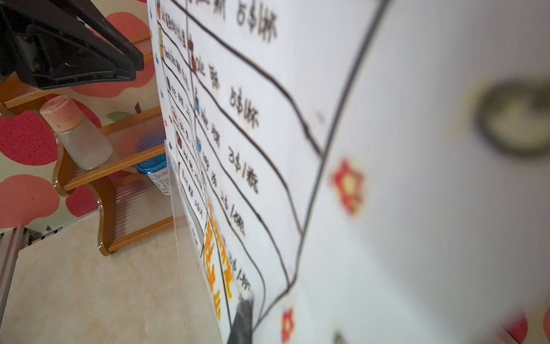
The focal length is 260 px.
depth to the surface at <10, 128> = 447 millimetres
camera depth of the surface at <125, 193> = 586 millimetres
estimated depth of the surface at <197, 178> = 134 millimetres
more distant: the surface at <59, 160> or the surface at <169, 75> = the surface at <59, 160>
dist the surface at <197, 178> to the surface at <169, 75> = 61 millimetres
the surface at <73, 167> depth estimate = 434 millimetres
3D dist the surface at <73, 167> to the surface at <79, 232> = 185 millimetres
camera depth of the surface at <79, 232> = 538 millimetres
